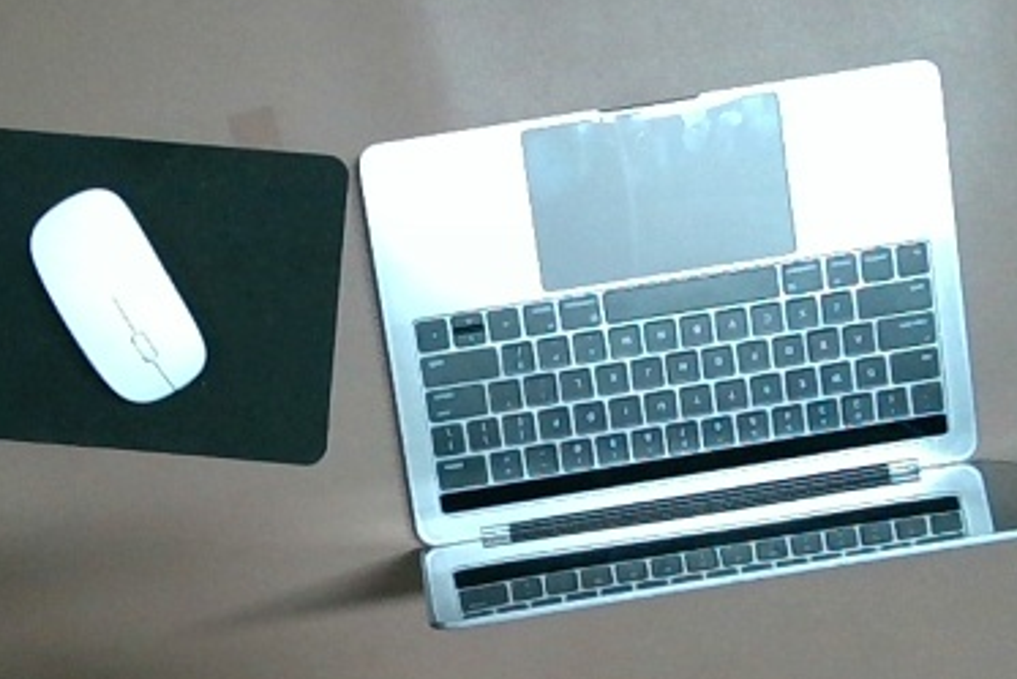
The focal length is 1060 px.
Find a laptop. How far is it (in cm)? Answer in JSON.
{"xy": [677, 317], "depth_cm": 55.1}
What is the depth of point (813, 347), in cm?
55.3
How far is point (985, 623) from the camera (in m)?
0.572
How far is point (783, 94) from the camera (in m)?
0.544
